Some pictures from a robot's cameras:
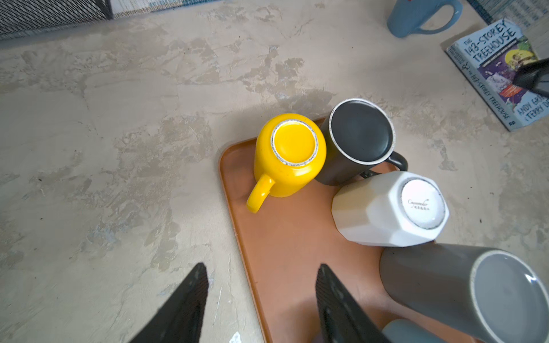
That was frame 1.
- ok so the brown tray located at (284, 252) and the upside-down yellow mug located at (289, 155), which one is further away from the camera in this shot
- My answer is the brown tray.
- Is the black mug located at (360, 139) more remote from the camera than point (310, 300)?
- No
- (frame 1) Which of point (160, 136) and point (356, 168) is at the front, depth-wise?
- point (356, 168)
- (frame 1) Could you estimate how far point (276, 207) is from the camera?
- Maybe 28.3 centimetres.
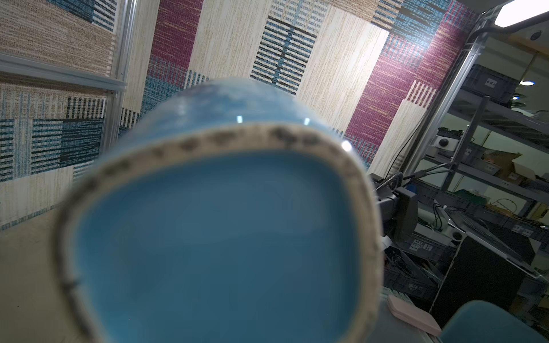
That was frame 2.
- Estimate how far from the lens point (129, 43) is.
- Estimated at 62.0 centimetres.
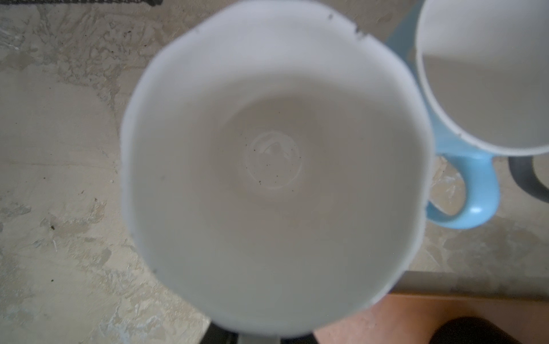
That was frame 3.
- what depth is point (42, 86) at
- About 20.1 centimetres from the camera.
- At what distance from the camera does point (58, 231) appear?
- 20.0 centimetres or so.
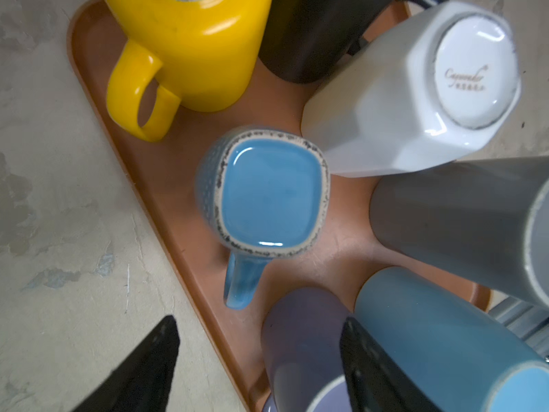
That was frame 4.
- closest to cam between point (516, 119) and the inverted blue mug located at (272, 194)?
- The inverted blue mug located at (272, 194), by the look of it.
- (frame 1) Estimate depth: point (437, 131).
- Close to 35.1 centimetres.
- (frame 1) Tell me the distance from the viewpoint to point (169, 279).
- Roughly 24.9 centimetres.
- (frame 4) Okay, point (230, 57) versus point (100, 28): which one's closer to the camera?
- It's point (230, 57).
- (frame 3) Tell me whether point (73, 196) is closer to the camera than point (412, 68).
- No
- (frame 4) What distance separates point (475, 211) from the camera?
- Looks like 13.9 centimetres.
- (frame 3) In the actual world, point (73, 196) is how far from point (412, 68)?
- Somewhere around 29.3 centimetres.
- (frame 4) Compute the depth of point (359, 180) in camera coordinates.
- Maybe 22.2 centimetres.
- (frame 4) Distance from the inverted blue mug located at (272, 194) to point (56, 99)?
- That's roughly 19.2 centimetres.
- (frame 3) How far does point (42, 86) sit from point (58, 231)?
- The distance is about 14.3 centimetres.
